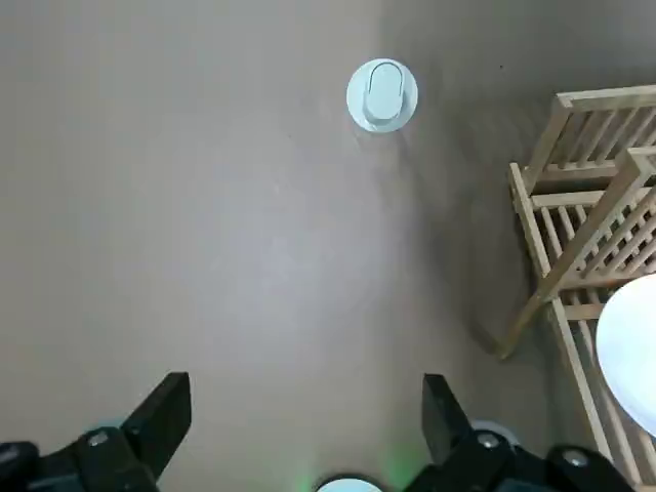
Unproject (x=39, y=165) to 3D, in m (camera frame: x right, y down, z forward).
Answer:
(-0.428, -0.127, 0.580)

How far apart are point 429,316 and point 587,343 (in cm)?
21.6

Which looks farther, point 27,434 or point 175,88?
point 27,434

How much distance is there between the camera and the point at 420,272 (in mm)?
598

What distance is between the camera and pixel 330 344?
24.92 inches

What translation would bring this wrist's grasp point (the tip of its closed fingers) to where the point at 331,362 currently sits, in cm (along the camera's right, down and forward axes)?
(1.1, 12.7, 48.4)

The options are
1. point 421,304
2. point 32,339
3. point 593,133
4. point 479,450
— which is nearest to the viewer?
point 479,450

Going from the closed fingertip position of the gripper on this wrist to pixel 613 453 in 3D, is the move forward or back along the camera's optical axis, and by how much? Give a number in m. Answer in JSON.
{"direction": "forward", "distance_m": 0.267}

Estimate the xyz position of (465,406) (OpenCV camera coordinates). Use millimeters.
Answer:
(221, 252, 643)

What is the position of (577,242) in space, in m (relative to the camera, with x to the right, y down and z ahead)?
(0.235, -0.009, 0.374)

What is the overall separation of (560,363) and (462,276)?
0.701ft

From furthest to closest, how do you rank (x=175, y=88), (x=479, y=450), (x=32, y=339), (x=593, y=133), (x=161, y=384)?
(x=32, y=339), (x=175, y=88), (x=593, y=133), (x=161, y=384), (x=479, y=450)

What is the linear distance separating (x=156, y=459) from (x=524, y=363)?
63.0cm

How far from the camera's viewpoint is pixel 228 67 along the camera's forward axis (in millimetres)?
539

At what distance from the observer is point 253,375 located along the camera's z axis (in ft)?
2.137

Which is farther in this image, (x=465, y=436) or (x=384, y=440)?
(x=384, y=440)

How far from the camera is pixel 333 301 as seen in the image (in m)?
0.616

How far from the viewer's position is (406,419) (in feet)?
2.152

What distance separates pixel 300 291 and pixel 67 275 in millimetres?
370

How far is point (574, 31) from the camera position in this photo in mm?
512

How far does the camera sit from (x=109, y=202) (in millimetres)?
592

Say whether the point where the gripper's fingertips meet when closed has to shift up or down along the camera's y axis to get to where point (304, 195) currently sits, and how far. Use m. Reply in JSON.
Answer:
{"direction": "up", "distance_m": 0.132}

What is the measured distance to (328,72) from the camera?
536mm

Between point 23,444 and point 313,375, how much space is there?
0.572 metres

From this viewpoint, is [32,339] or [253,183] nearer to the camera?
[253,183]

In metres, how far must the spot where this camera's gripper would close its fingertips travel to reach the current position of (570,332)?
0.392

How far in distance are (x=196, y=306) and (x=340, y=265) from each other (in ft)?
0.782
